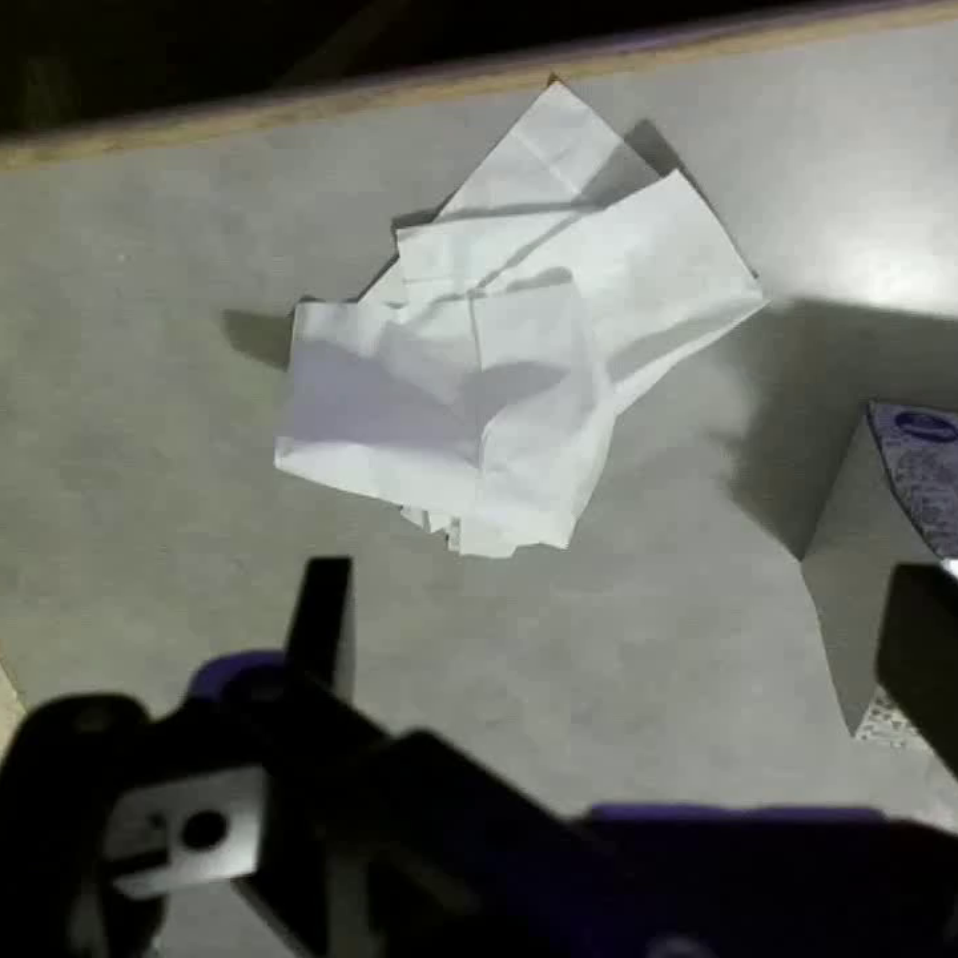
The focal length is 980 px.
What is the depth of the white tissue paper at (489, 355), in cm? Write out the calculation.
Actual size ≈ 20.6 cm
Opposite edges: (375, 496), (645, 164)
Apparent size = √((645 - 375)² + (496 - 164)²) = 428 px
Distance = focal length × actual size / apparent size = 980 × 20.6 / 428 = 47.2 cm
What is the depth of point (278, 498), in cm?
59.5
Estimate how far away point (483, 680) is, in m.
0.658
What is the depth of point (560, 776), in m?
0.701
